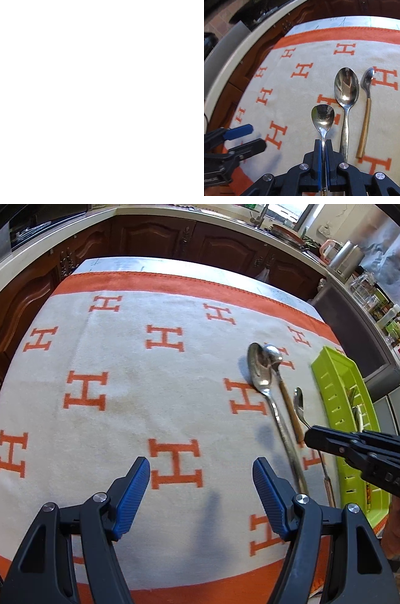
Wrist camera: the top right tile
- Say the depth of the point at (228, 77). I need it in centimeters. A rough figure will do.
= 38
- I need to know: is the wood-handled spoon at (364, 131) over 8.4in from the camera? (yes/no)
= no
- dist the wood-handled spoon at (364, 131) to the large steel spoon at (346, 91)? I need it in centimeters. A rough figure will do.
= 6
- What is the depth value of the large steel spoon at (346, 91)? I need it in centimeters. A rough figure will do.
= 16
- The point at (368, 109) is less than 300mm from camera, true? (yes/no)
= yes
